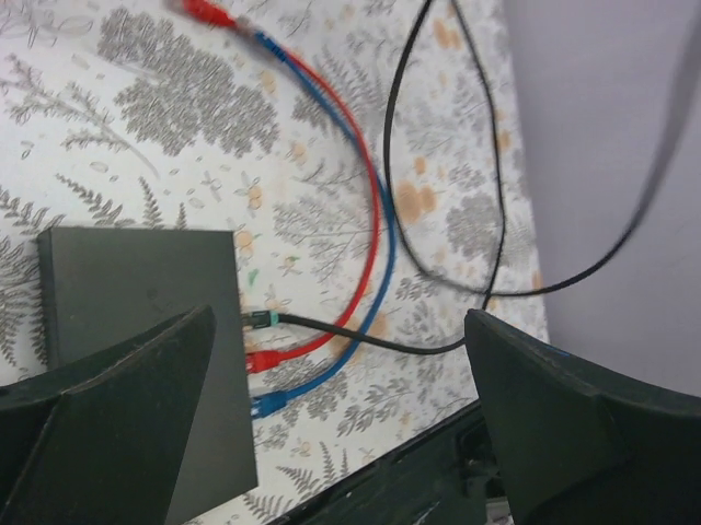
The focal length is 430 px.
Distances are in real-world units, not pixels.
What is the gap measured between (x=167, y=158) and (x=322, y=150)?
5.62 inches

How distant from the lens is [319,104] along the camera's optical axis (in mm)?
374

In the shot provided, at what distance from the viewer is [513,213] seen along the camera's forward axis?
666mm

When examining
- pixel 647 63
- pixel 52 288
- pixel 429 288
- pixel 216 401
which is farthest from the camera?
pixel 647 63

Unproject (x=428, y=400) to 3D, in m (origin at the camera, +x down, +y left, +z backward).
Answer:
(0.140, -0.090, -0.446)

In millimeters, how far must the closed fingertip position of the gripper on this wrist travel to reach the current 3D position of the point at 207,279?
129

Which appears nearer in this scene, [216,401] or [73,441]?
[73,441]

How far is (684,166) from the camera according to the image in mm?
622

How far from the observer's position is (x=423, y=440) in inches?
16.85

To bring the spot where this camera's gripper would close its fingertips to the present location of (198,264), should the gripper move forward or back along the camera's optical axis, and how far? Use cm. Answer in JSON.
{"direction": "forward", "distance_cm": 10.0}

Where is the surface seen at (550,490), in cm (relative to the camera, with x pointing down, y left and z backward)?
(4.7, -4.4, -8.9)

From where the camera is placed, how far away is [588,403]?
75mm

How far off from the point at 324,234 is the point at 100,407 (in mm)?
287

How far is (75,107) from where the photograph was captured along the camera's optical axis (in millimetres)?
232

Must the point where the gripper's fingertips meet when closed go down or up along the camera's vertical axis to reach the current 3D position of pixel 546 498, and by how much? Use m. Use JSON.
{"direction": "down", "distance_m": 0.031}

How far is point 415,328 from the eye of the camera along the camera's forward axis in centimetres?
44.1

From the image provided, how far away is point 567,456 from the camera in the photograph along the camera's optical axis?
0.08 meters

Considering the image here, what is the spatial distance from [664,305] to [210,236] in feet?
2.29

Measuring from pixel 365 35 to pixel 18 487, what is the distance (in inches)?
18.34

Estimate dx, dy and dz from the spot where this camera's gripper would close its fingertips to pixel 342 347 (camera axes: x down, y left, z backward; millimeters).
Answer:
(50, -2, -212)

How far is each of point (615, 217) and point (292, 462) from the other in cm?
64.2

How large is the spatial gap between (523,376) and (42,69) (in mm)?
268

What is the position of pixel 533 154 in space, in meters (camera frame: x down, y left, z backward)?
(-0.199, -0.341, -0.758)

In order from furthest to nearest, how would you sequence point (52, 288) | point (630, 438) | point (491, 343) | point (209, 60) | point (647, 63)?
point (647, 63)
point (209, 60)
point (52, 288)
point (491, 343)
point (630, 438)

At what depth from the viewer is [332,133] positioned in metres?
0.38

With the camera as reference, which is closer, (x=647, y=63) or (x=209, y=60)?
(x=209, y=60)

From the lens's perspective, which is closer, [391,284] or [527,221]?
[391,284]
